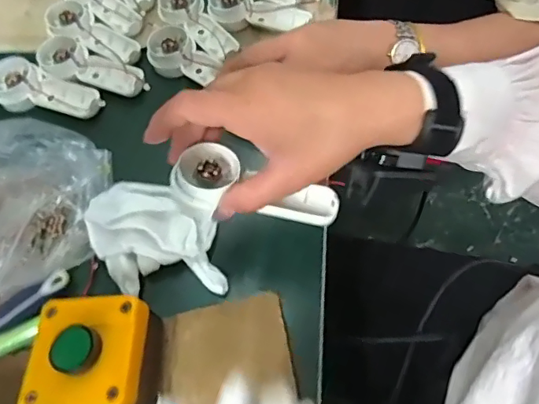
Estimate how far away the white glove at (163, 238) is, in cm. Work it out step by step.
Edges: (86, 229), (216, 229)
Physical span ~ 10.1 cm
Span in the image = 216 - 86 = 130 px
Focal length ~ 510 px
Depth = focal length * physical span / span in the image = 510 * 10.1 / 130 = 39.6 cm
